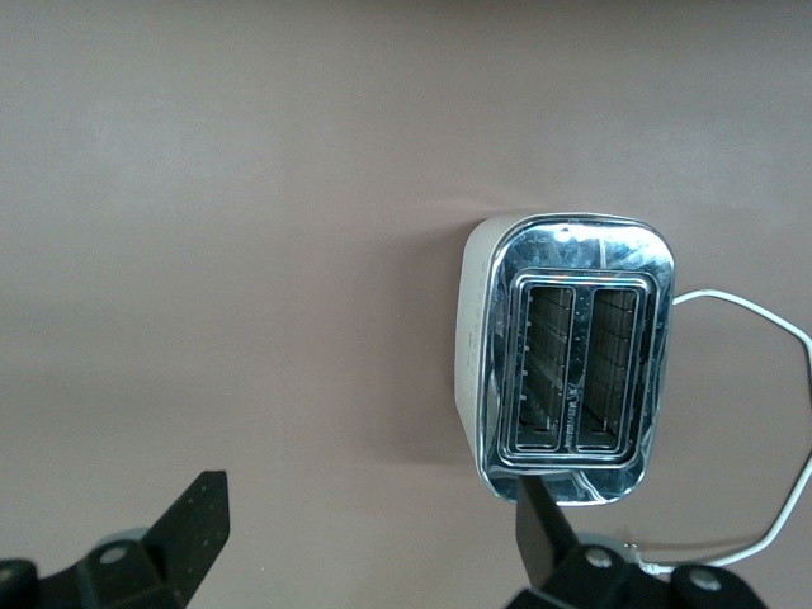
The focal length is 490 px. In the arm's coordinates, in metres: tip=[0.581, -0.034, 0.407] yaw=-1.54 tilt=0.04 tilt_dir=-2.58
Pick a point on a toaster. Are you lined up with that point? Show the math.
Toaster: pixel (565, 357)
Where the gripper would land: (389, 305)
Offset right in the image ≈ 0.145 m
Offset up in the image ≈ -0.019 m
Image right, in the arm's axes = (cos(yaw), sin(yaw)) = (cos(-1.54), sin(-1.54)) = (0.031, -1.000)
Image up, in the arm's axes = (-sin(yaw), cos(yaw)) = (1.000, 0.031)
Move = offset right × image right + offset up × image up = 0.145 × (0.031, -1.000) + (-0.019) × (1.000, 0.031) = (-0.015, -0.146) m
New position = tip + move = (0.581, -0.034) + (-0.015, -0.146) = (0.566, -0.180) m
Distance to move = √((-0.015)² + (-0.146)²) = 0.147 m
Lined up (within 0.02 m)? 0.147 ≥ 0.02, so no
